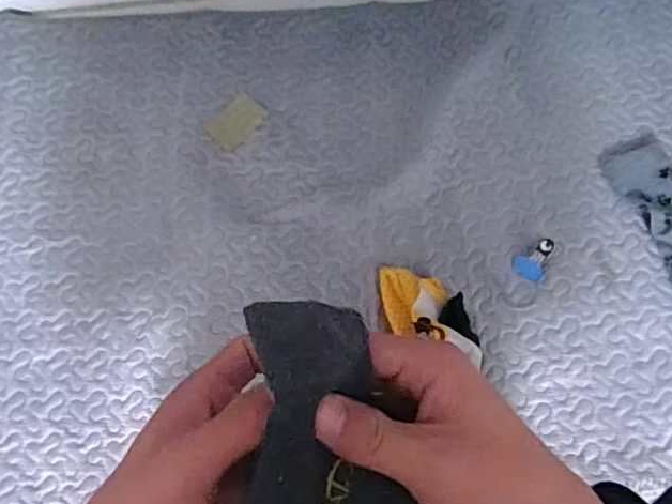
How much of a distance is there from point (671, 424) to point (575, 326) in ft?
0.473

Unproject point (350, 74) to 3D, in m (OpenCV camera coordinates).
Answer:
(0.020, -0.238, 0.808)

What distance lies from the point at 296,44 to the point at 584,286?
1.607 ft

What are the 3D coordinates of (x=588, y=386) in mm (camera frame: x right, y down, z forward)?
(284, 152, 668)

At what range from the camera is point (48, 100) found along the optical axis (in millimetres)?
828

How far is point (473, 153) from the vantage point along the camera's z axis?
2.494ft

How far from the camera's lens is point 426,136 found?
29.39 inches

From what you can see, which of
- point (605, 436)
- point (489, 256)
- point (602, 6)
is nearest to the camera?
point (605, 436)

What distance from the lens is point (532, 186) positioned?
74.5 centimetres

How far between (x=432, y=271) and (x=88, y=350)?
1.386 feet

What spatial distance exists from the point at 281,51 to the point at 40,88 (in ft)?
1.078

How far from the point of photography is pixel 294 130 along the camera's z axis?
787mm

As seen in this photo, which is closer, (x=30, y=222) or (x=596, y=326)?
(x=596, y=326)

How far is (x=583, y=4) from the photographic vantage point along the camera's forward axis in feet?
2.638

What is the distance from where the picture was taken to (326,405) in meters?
0.255

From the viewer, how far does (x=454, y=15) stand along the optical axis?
810 mm

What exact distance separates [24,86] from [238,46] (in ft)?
0.964

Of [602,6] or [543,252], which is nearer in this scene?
[543,252]

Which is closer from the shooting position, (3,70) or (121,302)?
(121,302)

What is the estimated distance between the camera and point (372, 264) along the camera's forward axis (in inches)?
28.31

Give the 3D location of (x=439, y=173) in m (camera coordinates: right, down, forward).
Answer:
(0.129, -0.098, 0.748)

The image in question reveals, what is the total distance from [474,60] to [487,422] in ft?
1.954

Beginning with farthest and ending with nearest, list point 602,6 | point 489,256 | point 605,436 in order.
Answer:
1. point 602,6
2. point 489,256
3. point 605,436
